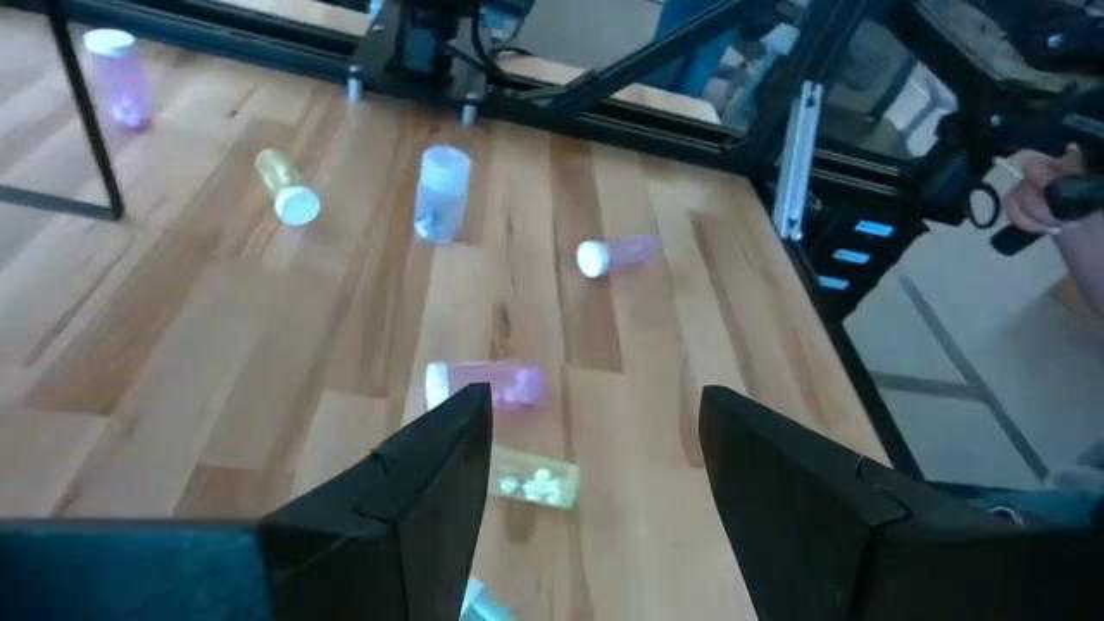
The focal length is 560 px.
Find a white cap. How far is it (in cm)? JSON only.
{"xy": [297, 199], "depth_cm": 36.6}
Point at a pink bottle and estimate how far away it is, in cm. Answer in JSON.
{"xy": [109, 43], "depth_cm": 36.7}
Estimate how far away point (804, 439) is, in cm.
8.1
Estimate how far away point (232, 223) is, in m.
0.362
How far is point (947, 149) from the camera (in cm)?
62.1
